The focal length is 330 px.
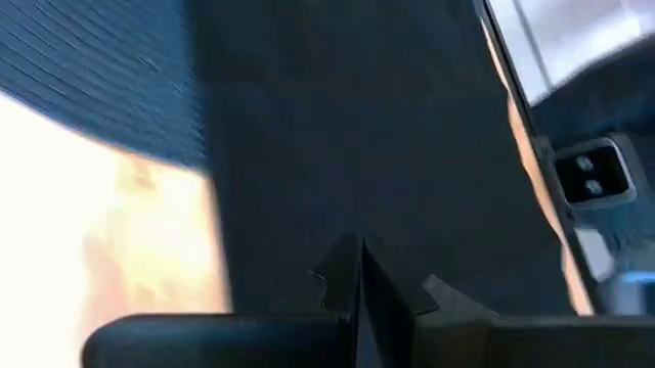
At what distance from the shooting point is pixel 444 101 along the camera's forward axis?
234mm

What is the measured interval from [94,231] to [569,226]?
1.046 ft

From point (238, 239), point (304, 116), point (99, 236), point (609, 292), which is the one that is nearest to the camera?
point (99, 236)

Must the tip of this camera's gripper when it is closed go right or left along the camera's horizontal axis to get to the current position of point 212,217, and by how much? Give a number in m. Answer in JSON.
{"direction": "left", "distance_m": 0.062}

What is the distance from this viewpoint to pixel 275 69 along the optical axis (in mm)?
177

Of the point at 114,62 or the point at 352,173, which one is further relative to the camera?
the point at 352,173

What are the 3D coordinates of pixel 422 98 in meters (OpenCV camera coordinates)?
(0.062, -0.061, 0.224)

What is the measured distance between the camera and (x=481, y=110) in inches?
9.91

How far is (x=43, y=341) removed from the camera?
0.11m

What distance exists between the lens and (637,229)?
0.24 metres

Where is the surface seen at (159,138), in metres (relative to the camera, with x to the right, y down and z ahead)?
(-0.074, -0.021, 0.142)

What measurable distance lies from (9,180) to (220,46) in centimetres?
10.2

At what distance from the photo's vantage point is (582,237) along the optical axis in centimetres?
27.0

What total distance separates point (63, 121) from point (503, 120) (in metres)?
0.28

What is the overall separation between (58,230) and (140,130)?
0.05 m

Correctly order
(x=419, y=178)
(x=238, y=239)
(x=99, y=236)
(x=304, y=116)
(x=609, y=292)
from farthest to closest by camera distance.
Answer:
(x=609, y=292) → (x=419, y=178) → (x=304, y=116) → (x=238, y=239) → (x=99, y=236)

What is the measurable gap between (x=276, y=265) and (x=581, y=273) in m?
0.25

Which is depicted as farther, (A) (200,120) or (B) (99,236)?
(A) (200,120)

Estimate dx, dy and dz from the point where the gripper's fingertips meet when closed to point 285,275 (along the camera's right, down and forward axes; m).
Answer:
(-0.031, 0.021, 0.043)

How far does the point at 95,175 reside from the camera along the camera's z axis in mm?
128

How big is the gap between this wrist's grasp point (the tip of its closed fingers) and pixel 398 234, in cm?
8.3

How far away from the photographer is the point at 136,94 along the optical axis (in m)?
0.14

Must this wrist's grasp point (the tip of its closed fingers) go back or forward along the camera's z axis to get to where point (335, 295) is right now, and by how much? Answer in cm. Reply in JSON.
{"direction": "back", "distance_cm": 4.6}

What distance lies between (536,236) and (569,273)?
0.144 feet

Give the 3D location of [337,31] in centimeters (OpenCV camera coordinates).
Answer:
(0.4, -9.7, 20.4)

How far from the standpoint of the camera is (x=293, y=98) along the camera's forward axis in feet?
0.58

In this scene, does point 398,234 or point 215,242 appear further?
point 398,234
